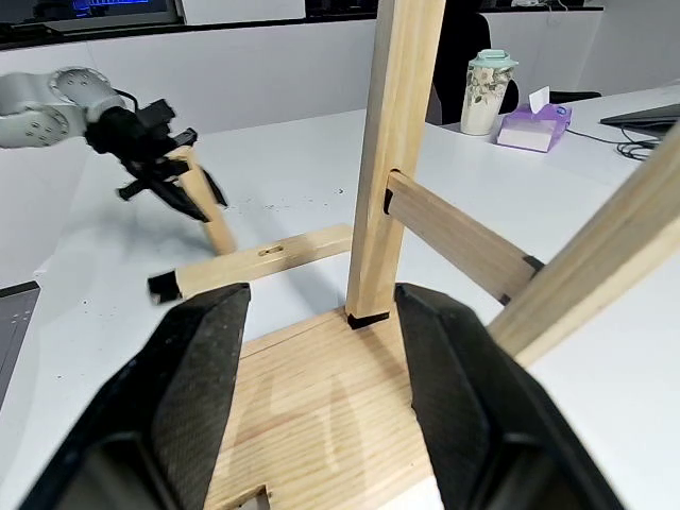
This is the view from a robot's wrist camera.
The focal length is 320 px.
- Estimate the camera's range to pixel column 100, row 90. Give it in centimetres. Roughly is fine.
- around 32 cm
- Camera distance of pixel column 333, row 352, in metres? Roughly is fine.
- around 0.24 m
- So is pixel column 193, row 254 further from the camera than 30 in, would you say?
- no
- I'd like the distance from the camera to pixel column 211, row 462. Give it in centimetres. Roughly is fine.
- around 8 cm
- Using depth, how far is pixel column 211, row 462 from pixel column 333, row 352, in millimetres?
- around 164 mm
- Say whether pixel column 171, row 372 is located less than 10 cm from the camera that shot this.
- yes
